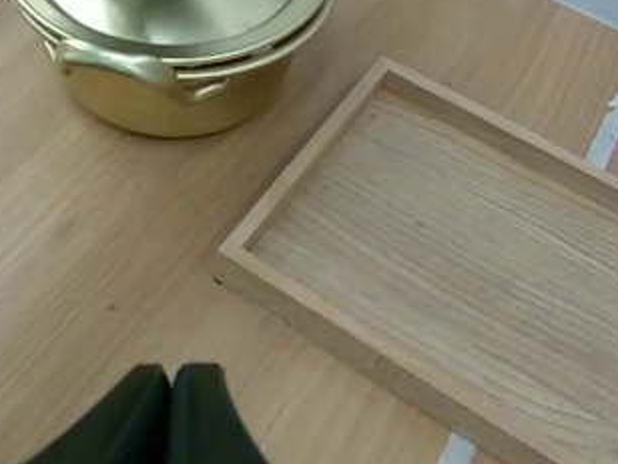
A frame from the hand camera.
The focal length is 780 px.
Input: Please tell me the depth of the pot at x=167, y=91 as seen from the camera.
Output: 34.3 centimeters
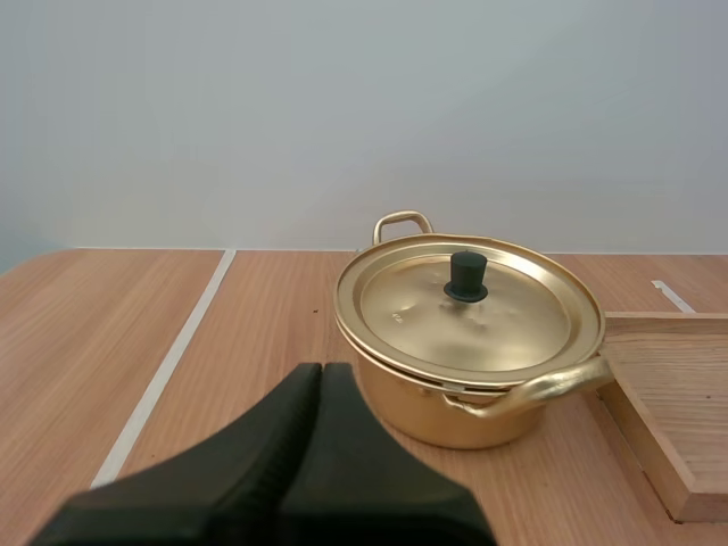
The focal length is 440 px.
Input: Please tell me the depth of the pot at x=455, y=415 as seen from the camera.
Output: 24.3 centimeters
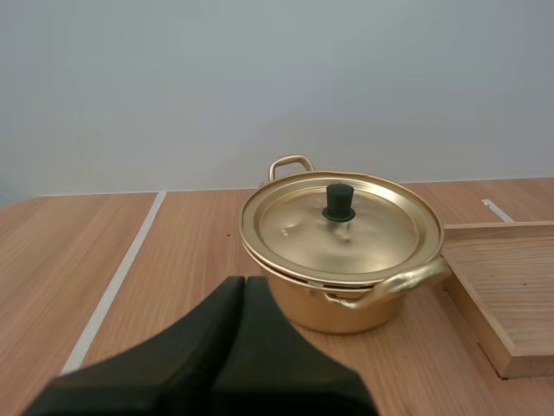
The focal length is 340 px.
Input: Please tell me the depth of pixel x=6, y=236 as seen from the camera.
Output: 40.1 centimeters
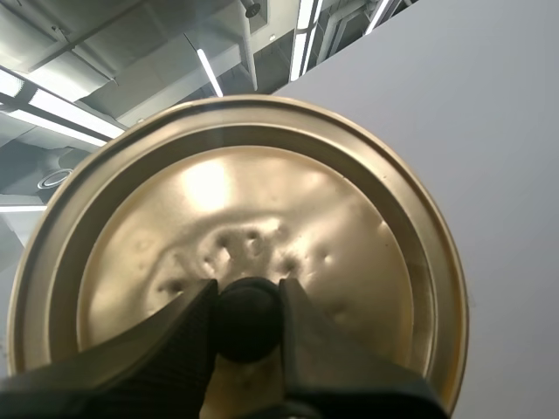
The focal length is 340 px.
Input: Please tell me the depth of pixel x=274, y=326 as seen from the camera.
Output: 11.9 centimeters
